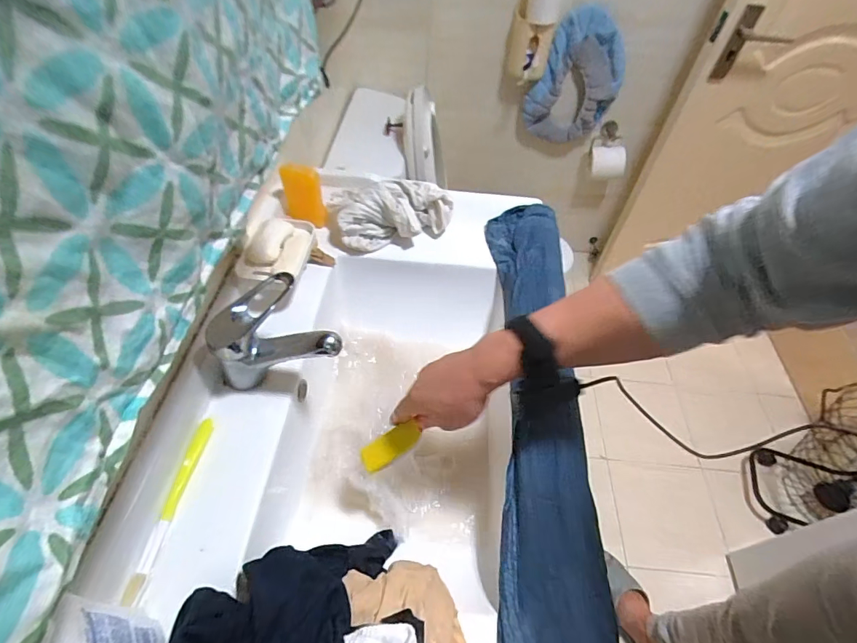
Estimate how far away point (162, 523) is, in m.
0.440
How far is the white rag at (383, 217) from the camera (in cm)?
72.8
